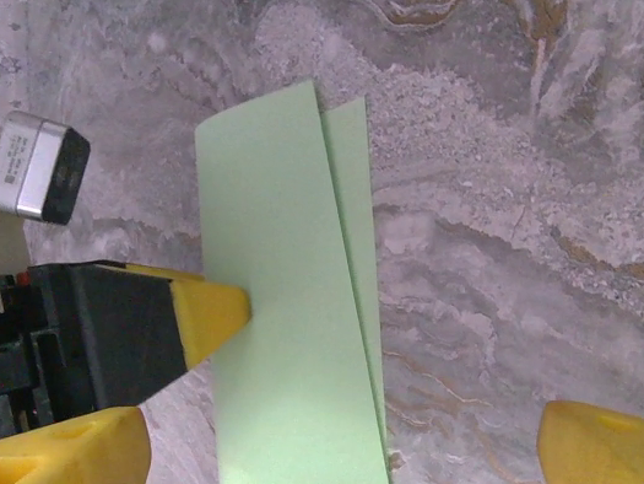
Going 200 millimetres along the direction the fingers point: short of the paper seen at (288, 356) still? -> no
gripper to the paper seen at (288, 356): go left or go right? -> Left, judging by the image.
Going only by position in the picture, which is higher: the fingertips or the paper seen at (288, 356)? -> In the picture, the paper seen at (288, 356) appears higher than the fingertips.
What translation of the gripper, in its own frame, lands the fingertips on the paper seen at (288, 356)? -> Shift 25 millimetres left, 77 millimetres down and 120 millimetres forward.
